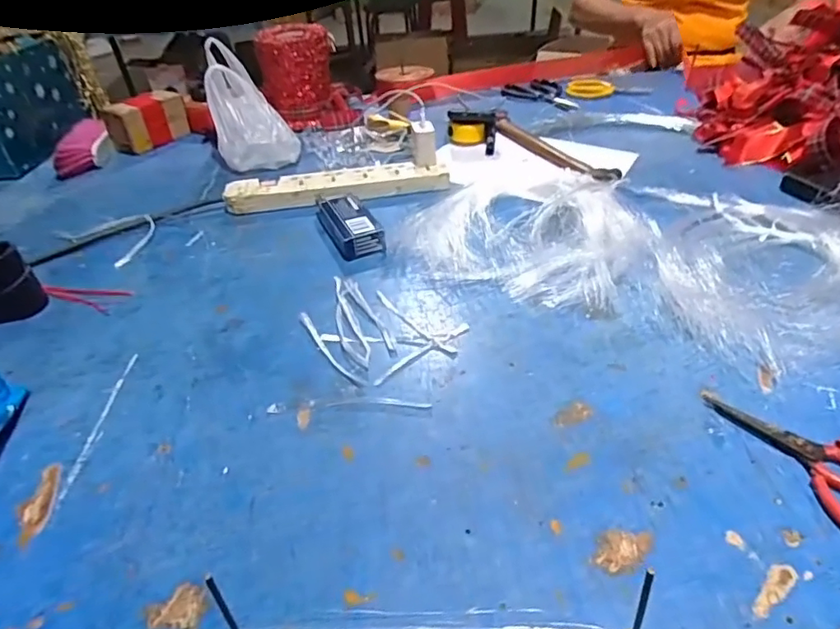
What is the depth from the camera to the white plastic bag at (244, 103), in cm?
92.2
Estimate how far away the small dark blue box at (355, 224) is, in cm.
71.9
